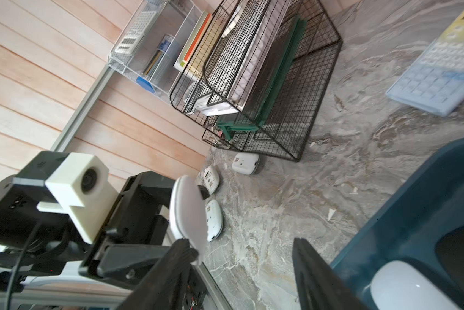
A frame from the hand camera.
Which way is the white oval computer mouse at (402, 290) from the hand, and how far along each of the hand's axes?
right: 0.159 meters, down: 0.116 meters, forward: 0.042 meters
